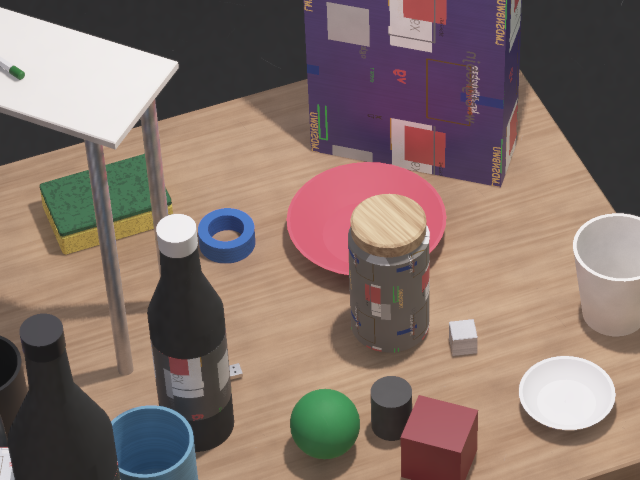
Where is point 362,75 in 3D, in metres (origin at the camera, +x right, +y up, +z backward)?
(0.037, 0.145, -2.059)

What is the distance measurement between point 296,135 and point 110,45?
36.6cm

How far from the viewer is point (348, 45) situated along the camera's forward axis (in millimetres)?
2038

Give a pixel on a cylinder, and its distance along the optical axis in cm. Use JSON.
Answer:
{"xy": [390, 407], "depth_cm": 187.9}

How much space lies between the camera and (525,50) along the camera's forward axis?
3393 millimetres

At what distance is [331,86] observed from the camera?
2080 millimetres

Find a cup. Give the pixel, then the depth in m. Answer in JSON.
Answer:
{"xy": [609, 273], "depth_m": 2.001}

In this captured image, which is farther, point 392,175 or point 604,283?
point 392,175

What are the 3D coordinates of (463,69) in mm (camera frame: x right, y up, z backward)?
(124, 147, -2017)

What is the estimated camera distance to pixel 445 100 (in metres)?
2.05

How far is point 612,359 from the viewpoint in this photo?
196.2 centimetres

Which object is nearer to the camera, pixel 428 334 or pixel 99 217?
pixel 99 217

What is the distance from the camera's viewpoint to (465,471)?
1871 millimetres

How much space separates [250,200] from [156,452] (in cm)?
31.5

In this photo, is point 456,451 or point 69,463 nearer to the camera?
point 69,463

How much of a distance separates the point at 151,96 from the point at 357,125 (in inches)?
13.99

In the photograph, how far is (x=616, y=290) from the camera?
75.75 inches

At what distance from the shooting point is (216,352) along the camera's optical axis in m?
1.83

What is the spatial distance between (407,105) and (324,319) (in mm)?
211
